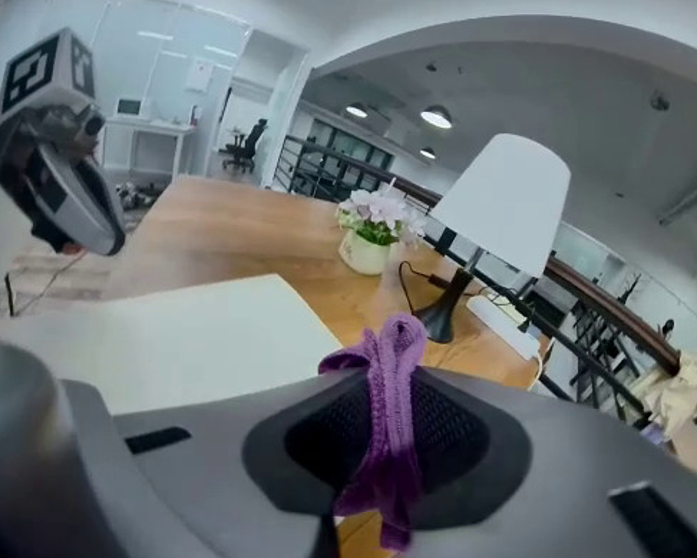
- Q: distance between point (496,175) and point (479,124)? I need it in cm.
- Around 460.9 centimetres, point to point.
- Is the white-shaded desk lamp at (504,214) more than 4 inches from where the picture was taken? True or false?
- true
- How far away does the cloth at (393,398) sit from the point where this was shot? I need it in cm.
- I'd say 9.4 centimetres.
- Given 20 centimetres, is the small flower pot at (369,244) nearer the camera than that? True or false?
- false
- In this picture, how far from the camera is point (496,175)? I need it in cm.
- Looks like 24.2 centimetres.
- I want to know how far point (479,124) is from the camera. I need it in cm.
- 309.5 centimetres, roughly.
